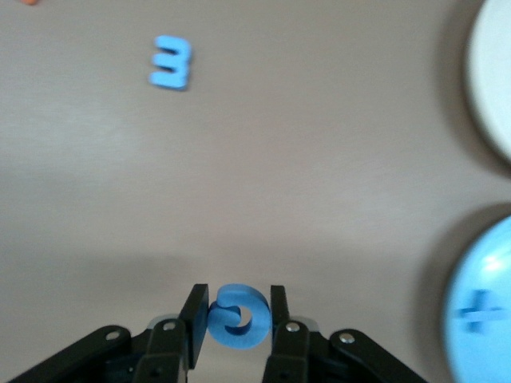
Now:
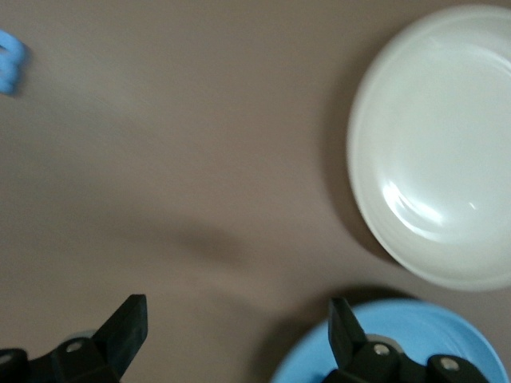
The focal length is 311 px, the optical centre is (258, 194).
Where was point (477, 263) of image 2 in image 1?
out of view
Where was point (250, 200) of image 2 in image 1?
[430, 148]
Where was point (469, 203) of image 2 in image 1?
out of view
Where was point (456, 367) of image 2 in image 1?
on the gripper
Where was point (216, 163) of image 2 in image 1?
[397, 120]
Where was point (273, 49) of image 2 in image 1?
[424, 13]
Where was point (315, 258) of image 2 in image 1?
[494, 190]
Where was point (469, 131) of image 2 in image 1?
out of view
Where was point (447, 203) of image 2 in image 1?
out of view
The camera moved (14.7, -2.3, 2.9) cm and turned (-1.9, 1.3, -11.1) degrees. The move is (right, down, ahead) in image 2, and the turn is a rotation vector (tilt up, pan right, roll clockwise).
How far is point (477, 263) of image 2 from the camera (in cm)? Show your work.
In image 1: out of view, so can't triangulate
Estimated depth: about 23.4 cm
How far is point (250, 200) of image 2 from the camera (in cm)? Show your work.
In image 1: (430, 148)
Lens distortion: small
Corrected for the turn = (430, 148) rotated by (1.9, -1.3, 11.1) degrees = (428, 171)
Disparity in x = 428 - 250 = 178 px
Pixels from centre = 428 - 258 = 170 px
Depth = (focal length * move right - pixels from centre * move ahead) / disparity = (311 * 14.7 - 170 * 2.9) / 178 = (4571.7 - 493) / 178 = 4078.7 / 178 = 22.9 cm
